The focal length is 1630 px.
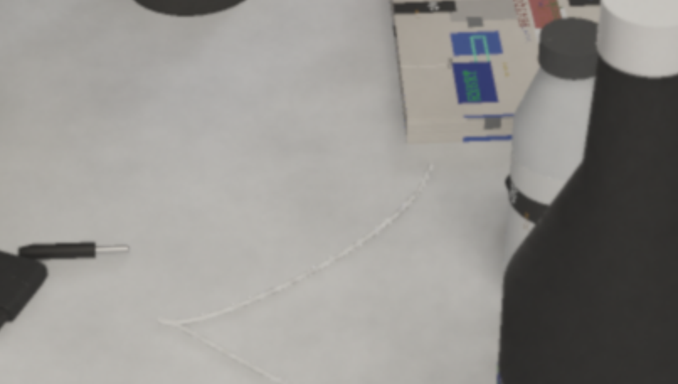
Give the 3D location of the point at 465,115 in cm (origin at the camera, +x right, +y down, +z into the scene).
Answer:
(6.9, -4.2, 90.2)

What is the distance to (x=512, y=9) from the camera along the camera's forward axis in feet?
3.222

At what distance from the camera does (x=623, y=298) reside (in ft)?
1.680

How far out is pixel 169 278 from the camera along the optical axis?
2.723ft

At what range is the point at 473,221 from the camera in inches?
33.88

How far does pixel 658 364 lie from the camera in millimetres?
518

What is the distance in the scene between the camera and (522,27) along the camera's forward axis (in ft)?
3.172

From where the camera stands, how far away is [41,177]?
0.895m

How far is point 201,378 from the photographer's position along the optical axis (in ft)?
2.546

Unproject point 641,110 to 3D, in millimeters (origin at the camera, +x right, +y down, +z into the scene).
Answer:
(88, -24, 482)

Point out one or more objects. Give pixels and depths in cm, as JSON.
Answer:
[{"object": "plug", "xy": [68, 250], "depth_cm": 83.7}]
